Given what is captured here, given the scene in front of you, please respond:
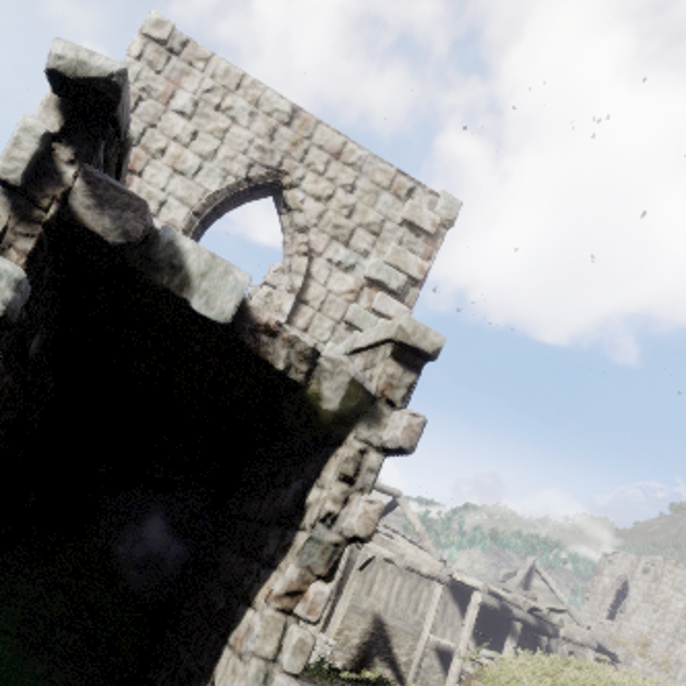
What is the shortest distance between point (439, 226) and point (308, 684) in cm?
1369

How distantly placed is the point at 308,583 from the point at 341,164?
808 cm

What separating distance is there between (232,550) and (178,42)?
27.1 feet

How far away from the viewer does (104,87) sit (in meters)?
4.32

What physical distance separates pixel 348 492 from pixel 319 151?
7561mm

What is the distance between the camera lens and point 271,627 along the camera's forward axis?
549cm

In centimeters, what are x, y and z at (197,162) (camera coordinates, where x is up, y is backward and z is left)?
(282, -1102, 240)

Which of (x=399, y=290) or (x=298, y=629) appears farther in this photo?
(x=399, y=290)

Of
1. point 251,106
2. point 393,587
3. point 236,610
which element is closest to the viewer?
point 236,610

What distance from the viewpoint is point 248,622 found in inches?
222

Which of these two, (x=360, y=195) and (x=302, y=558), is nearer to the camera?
(x=302, y=558)

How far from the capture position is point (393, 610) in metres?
25.8

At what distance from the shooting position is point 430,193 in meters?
12.5

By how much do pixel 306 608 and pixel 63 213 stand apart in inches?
147

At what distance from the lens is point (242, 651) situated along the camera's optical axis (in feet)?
17.7

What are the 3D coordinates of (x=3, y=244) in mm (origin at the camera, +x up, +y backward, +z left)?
(630, -4200, 2212)

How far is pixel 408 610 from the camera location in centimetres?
2619

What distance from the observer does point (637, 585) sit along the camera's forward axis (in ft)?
129

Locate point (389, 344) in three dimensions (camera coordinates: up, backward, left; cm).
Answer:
(-5, -626, -39)

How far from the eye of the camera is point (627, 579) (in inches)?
1603

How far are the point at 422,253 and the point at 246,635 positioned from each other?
26.5 feet

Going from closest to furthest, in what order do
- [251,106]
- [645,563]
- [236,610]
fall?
[236,610] → [251,106] → [645,563]

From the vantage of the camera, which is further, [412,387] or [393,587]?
[393,587]
